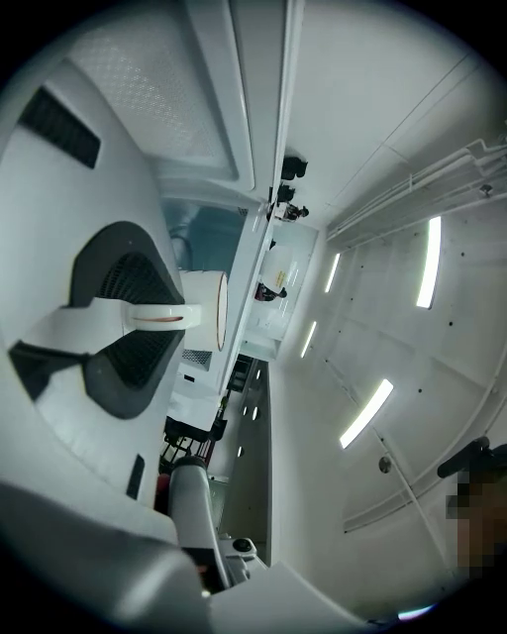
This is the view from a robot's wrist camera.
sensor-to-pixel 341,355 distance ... 12.8 feet
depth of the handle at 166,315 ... 0.3 feet
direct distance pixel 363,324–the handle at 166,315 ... 14.2 feet
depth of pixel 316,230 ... 15.6 feet
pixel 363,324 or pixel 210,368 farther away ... pixel 363,324
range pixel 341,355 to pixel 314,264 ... 10.5 feet
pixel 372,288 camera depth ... 10.8 feet
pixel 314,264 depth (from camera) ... 16.4 feet
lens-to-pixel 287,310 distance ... 17.7 feet
